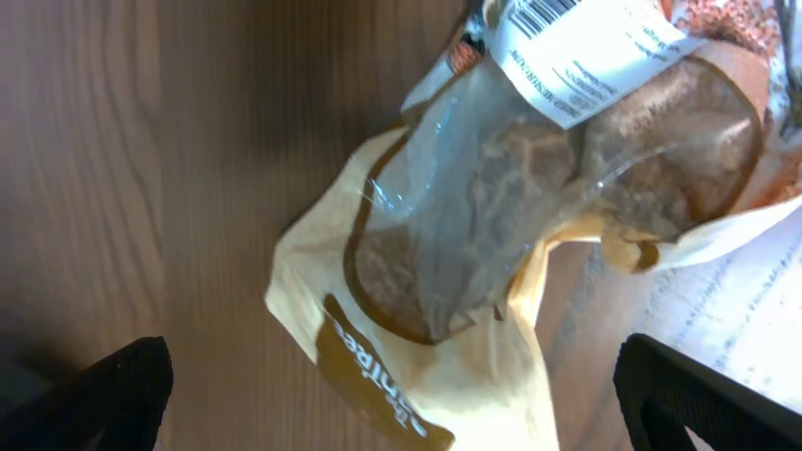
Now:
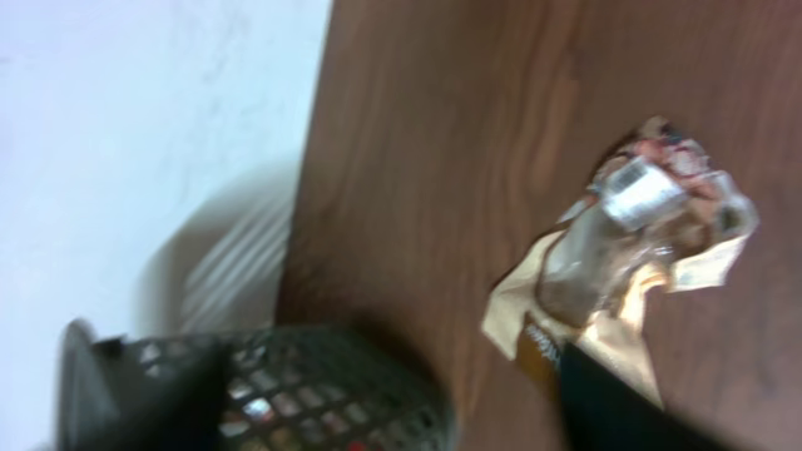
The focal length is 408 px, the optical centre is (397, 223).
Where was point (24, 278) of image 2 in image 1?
out of view
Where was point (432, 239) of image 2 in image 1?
[58, 208]
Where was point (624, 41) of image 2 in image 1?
out of view
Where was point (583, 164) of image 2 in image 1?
[193, 45]
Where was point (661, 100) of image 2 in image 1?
out of view
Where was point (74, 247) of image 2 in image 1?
out of view
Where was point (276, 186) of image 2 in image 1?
out of view
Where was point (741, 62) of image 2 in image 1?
out of view
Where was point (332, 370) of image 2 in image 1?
out of view
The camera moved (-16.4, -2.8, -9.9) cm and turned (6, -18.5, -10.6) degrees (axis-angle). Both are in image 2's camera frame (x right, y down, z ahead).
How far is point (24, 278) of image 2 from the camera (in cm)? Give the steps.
Same point in image 1: out of view, so can't triangulate
Estimated depth: about 40.1 cm
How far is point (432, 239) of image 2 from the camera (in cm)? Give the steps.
Same point in image 1: (58, 208)
Lens distortion: small
Without the rotation = (58, 208) rotated by (-6, 18.5, 10.6) degrees = (242, 209)
Disparity in x = 242 - 432 = -190 px
Pixels from centre = 242 - 397 = -155 px
Depth = (focal length * move right - pixels from centre * move ahead) / disparity = (408 * (-16.4) - (-155) * (-9.9)) / (-190) = (-6691.2 - 1534.5) / (-190) = -8225.7 / (-190) = 43.3 cm
